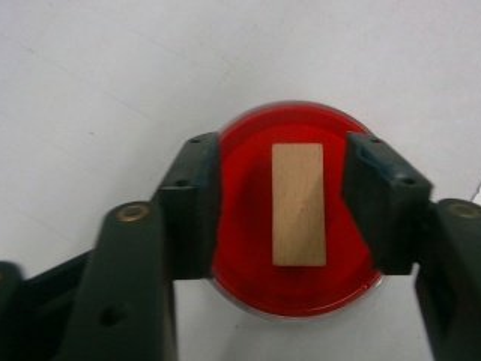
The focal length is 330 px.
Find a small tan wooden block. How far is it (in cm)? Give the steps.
Position in the image: (298, 158)
Edges: (296, 145), (299, 265)
Span in pixels = √((299 - 296)² + (265 - 145)²) = 120 px
True span ≈ 3.2 cm
Distance = focal length × true span / span in pixels = 330 × 3.2 / 120 = 8.8 cm
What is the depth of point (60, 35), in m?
0.14
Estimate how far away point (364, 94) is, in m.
0.14
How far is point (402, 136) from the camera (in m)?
0.13
